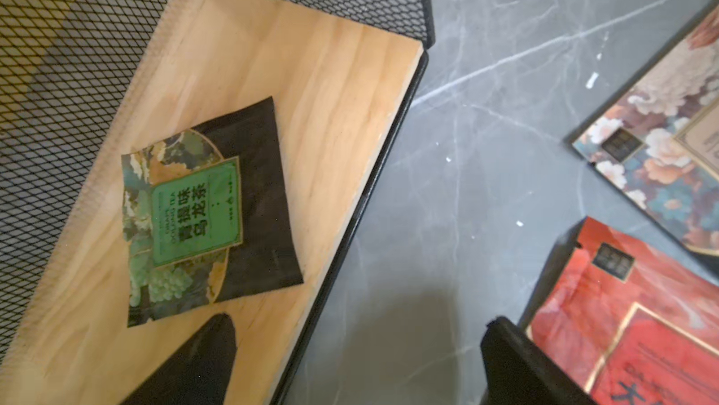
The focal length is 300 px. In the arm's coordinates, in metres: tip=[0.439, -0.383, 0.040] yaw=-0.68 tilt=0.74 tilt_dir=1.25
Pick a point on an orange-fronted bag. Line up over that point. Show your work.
Orange-fronted bag: pixel (672, 353)
Going straight down, the gripper lands at: (377, 307)
Offset right in the picture ≈ 0.096 m
Offset up in the picture ≈ -0.006 m
Picture right, in the arm's axes = (cos(yaw), sin(yaw)) = (cos(-0.68), sin(-0.68)) = (0.778, -0.629)
Picture up, in the arm's axes = (-sin(yaw), cos(yaw)) = (0.629, 0.778)
Move = offset right × picture right + offset up × picture up = 0.096 × (0.778, -0.629) + (-0.006) × (0.629, 0.778) = (0.071, -0.065) m
New position = tip + move = (0.439, -0.383) + (0.071, -0.065) = (0.510, -0.448) m
Distance to move = √(0.071² + (-0.065)²) = 0.096 m
Lined up before the move (within 0.02 m)? 0.096 ≥ 0.02, so no
